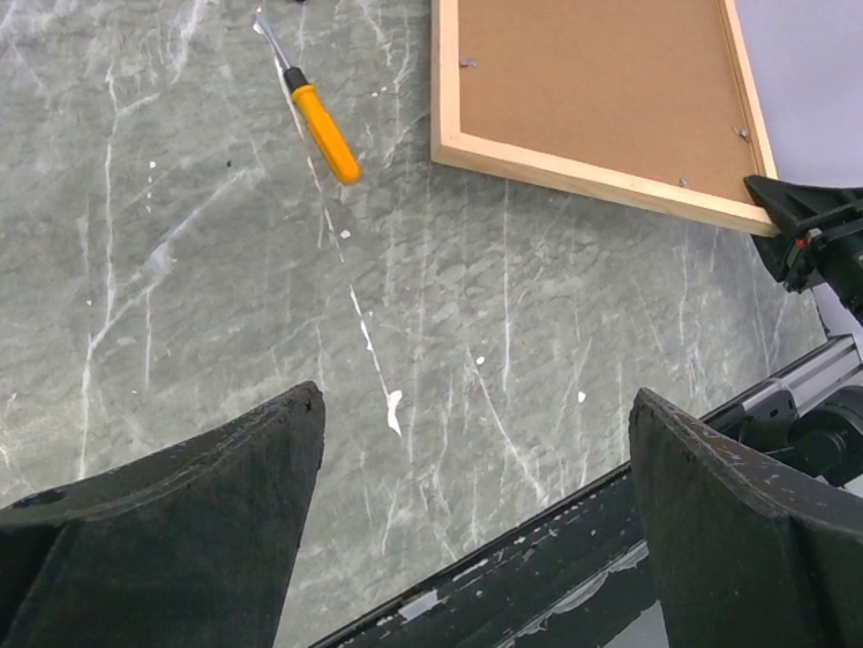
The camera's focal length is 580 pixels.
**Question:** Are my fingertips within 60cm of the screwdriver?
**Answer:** yep

